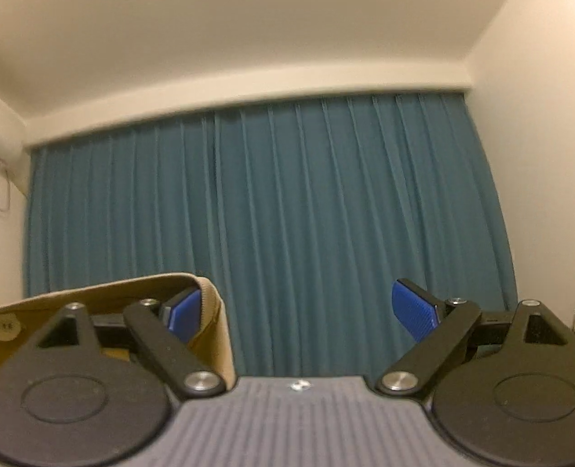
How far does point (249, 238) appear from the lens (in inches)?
71.70

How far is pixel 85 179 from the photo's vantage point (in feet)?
6.266

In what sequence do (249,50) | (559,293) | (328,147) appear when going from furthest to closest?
(328,147), (249,50), (559,293)

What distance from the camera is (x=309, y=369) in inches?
65.95

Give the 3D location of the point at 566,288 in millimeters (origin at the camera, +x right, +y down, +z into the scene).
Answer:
(1361, 312, 1222)

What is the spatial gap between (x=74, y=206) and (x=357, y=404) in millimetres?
2303

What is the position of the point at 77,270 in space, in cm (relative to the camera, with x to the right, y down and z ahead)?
(-129.0, 25.4, 178.3)

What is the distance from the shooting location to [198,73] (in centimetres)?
178.4

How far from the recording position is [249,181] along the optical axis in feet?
6.189

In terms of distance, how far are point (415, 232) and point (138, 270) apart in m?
1.583

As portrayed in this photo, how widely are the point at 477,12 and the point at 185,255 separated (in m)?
2.158

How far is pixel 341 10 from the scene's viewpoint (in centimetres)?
141.4

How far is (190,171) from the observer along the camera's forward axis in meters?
1.905

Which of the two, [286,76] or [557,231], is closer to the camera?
[557,231]

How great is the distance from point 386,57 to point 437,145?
2.083ft

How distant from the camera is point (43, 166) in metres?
1.938

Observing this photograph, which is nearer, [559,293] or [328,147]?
[559,293]

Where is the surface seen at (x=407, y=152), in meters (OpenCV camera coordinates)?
(0.718, -0.478, 1.893)

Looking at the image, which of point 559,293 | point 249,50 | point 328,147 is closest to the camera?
point 559,293

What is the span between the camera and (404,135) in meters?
1.913

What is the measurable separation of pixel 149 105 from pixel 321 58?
3.544 feet

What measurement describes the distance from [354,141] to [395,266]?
76.9 cm
